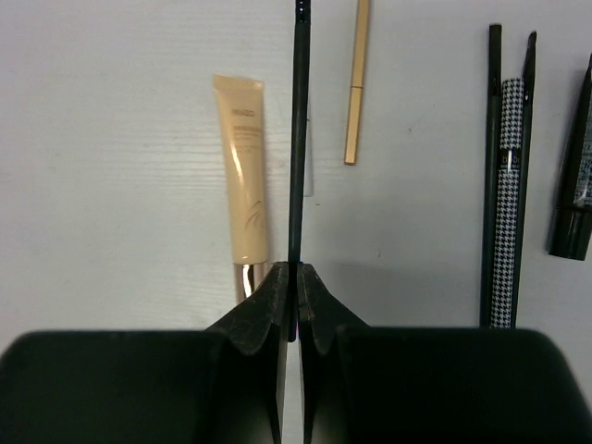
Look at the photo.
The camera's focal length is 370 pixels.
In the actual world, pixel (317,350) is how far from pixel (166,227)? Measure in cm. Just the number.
16.2
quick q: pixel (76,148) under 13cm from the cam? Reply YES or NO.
NO.
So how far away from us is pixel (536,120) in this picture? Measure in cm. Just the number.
18.5
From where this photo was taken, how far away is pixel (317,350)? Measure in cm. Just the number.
6.6
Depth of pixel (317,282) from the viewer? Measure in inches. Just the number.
4.6
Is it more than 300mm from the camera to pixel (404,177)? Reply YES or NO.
NO.
